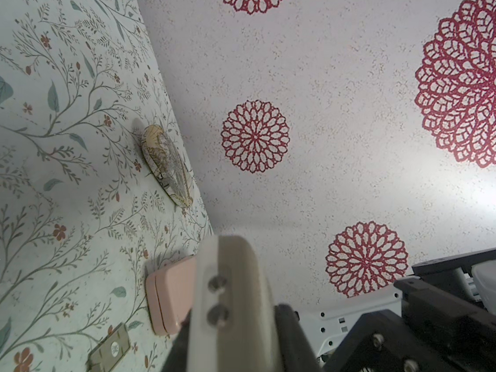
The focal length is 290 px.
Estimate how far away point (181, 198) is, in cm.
50.3
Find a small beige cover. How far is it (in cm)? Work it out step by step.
Location: (160, 152)
Endpoints: (145, 128), (190, 205)
Size in the image = √((190 - 145)² + (205 - 128)²) = 89 px
True size ≈ 14.8 cm
Distance = focal length · true size / size in the image = 290 · 14.8 / 89 = 48.2 cm
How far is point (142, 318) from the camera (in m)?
0.332
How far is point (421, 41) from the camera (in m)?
0.680
